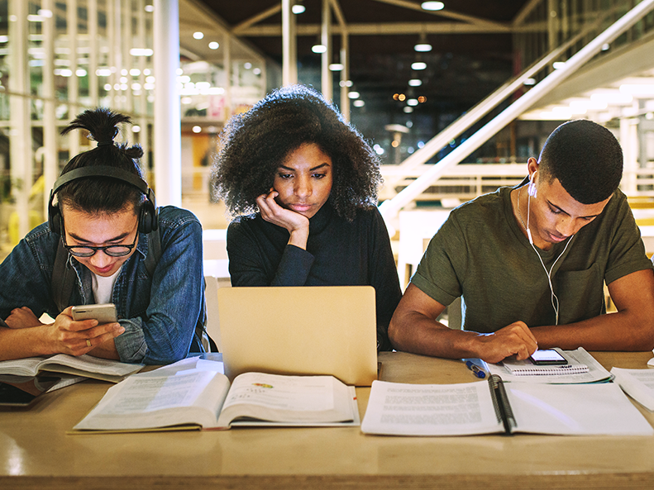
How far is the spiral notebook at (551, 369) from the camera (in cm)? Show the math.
Opposite edges: (505, 368), (588, 368)
Physical size ~ 17.7 cm
Apparent size = 588 - 505 = 83 px
Focal length ~ 640 px
Depth = focal length * physical size / apparent size = 640 * 17.7 / 83 = 136.5 cm
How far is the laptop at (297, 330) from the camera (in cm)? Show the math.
Opposite edges: (220, 336), (376, 336)
Physical size ~ 31.2 cm
Apparent size = 376 - 220 = 156 px
Depth = focal length * physical size / apparent size = 640 * 31.2 / 156 = 128.0 cm
